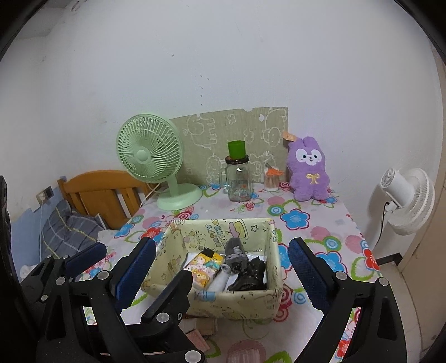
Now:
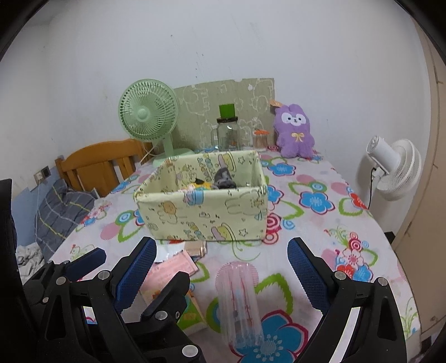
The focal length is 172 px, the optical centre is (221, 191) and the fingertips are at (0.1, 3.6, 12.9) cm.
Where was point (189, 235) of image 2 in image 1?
[200, 314]
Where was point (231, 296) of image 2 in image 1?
out of view
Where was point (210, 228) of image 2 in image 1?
[221, 313]
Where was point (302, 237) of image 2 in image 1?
[311, 313]
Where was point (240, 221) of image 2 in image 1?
[252, 310]
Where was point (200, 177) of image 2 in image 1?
[209, 244]
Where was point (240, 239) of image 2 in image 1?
[250, 318]
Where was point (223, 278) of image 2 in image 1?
[233, 359]
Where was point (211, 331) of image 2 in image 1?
out of view
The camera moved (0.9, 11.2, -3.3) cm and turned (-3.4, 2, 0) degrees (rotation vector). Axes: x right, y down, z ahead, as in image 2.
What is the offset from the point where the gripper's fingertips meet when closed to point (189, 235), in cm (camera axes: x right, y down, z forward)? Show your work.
Same point in image 1: (200, 314)
Lens distortion: too large to triangulate
Depth ≈ 26.2 cm
Right of the camera ≈ -5.0 cm
Down from the camera ≈ 6.9 cm
From the fingertips = (right, down, depth) − fingertips = (-5.0, 6.9, 26.2) − (0.1, 3.6, 12.9) = (-5.1, 3.3, 13.3) cm
Is that point where the fingertips would close? no
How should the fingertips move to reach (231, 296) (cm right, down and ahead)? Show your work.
Same point in image 1: out of view, so can't triangulate
Depth ≈ 16.5 cm
Right of the camera ≈ 1.2 cm
Down from the camera ≈ 11.7 cm
From the fingertips = (right, down, depth) − fingertips = (1.2, 11.7, 16.5) − (0.1, 3.6, 12.9) = (1.1, 8.1, 3.6) cm
Is that point where the fingertips would close? no
